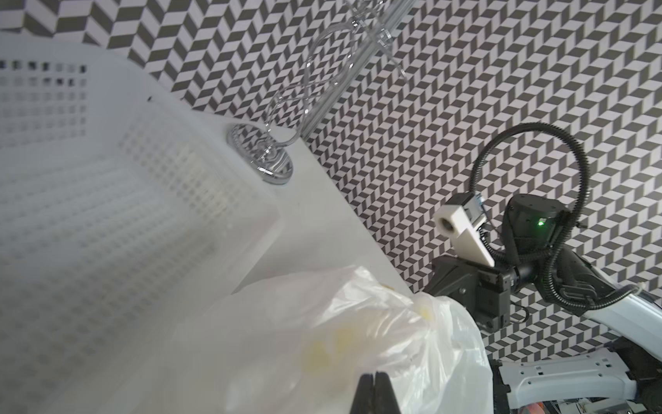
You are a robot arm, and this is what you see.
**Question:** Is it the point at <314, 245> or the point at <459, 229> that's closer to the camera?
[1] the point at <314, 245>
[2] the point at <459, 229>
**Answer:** [2] the point at <459, 229>

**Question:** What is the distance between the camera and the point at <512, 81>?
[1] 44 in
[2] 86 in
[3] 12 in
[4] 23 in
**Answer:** [4] 23 in

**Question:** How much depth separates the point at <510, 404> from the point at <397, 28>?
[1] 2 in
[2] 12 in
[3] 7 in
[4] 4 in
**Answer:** [2] 12 in

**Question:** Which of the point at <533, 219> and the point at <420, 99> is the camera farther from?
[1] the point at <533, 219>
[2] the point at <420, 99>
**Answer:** [2] the point at <420, 99>

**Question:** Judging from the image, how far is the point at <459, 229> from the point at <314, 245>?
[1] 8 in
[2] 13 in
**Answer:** [2] 13 in

